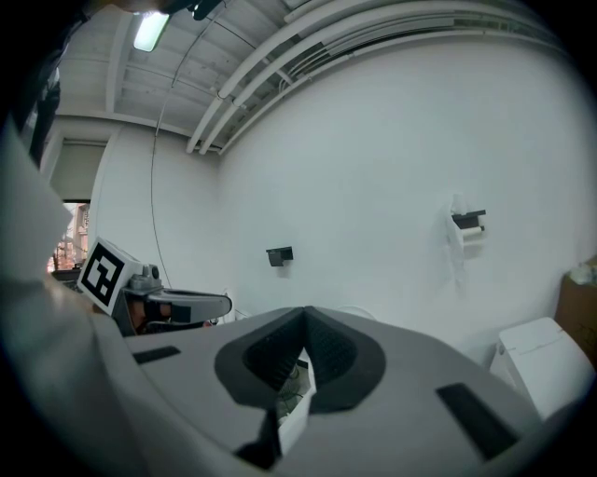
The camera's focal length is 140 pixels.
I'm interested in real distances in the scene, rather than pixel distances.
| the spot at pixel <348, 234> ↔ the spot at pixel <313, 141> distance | 28 inches. |
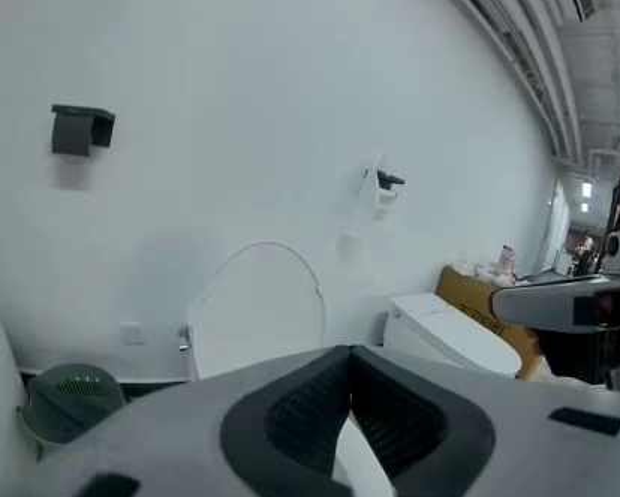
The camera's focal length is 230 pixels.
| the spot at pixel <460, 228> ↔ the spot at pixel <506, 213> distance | 40 inches. |
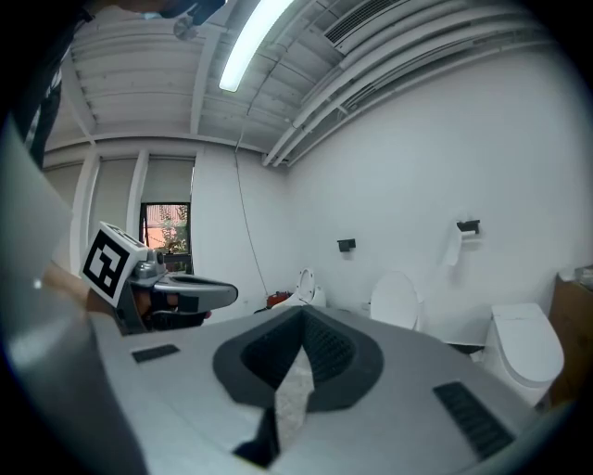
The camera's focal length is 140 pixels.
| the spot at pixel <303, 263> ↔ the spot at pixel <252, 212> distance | 45 inches. |
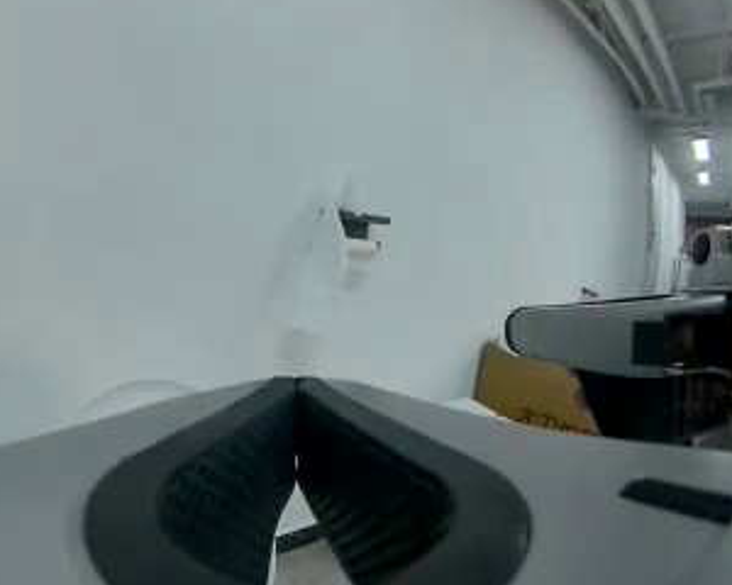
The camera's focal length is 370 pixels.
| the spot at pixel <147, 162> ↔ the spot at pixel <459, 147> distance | 42 inches. |
